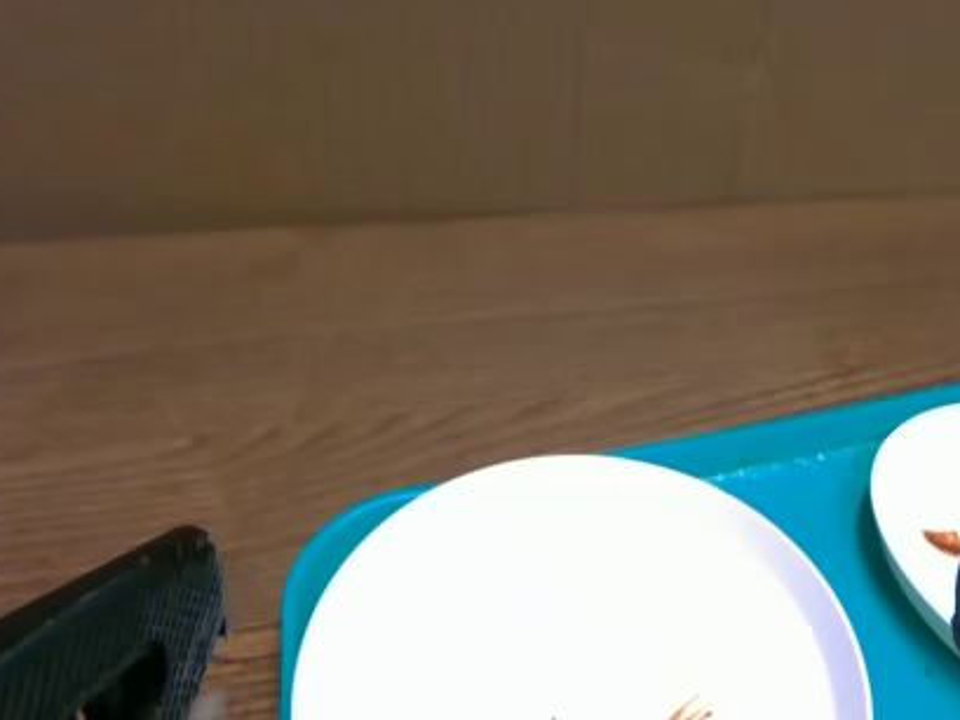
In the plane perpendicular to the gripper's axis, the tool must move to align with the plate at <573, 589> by 0.6cm to the left and 15.8cm down.
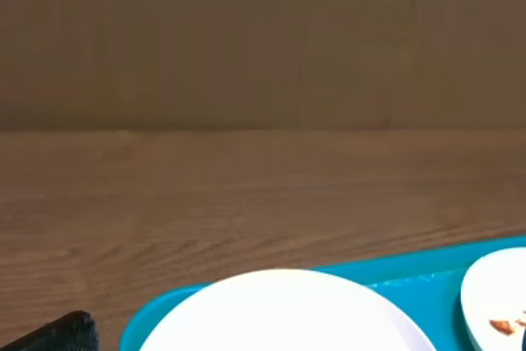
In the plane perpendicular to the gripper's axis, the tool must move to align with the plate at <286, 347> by 1.5cm to the left and 15.8cm down.
